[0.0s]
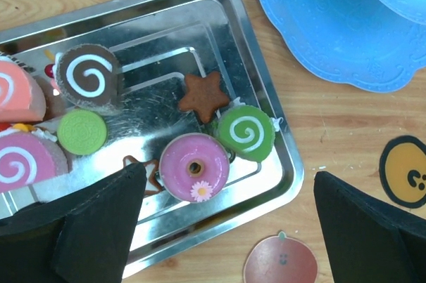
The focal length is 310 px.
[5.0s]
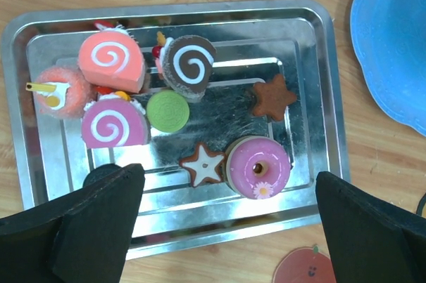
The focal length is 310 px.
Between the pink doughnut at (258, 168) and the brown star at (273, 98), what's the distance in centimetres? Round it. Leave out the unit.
8
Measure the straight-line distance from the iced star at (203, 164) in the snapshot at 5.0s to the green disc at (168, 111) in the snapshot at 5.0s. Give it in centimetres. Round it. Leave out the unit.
7
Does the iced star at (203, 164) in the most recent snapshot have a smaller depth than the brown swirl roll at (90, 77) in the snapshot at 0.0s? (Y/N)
N
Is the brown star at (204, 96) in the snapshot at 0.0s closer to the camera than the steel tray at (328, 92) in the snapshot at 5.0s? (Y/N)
Y
